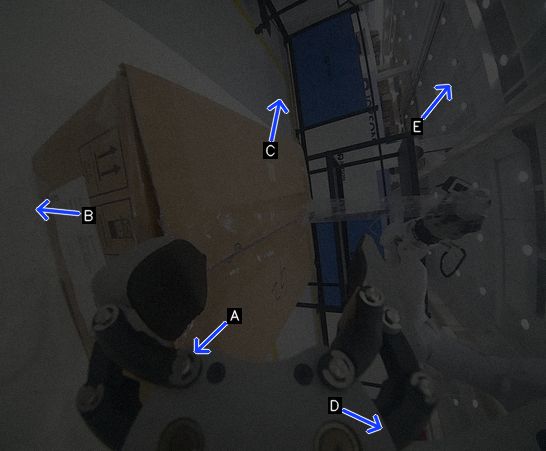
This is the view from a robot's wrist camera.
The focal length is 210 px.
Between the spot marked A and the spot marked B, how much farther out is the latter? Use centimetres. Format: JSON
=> {"answer_cm": 11.3}
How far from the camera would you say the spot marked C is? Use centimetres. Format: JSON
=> {"answer_cm": 259.5}
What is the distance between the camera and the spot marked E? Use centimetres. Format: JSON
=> {"answer_cm": 345.9}
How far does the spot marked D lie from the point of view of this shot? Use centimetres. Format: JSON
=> {"answer_cm": 4.4}
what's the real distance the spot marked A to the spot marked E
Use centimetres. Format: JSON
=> {"answer_cm": 557.6}
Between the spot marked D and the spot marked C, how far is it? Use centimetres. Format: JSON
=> {"answer_cm": 306.9}
